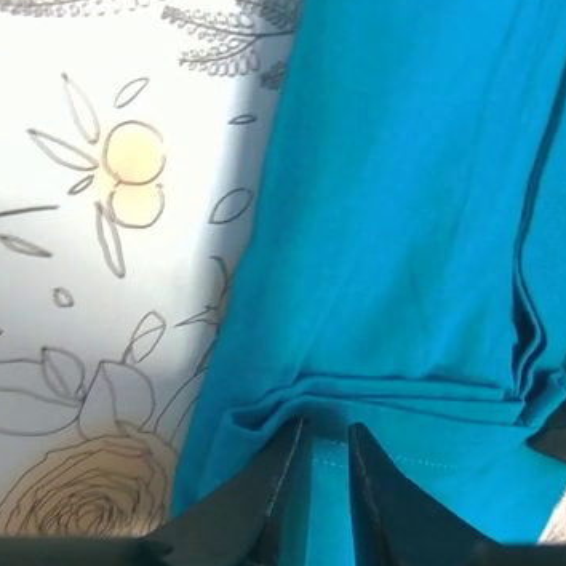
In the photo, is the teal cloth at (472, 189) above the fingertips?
Yes.
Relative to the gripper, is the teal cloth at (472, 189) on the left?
No
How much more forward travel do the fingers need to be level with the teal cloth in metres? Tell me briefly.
The teal cloth is 0.052 m ahead.
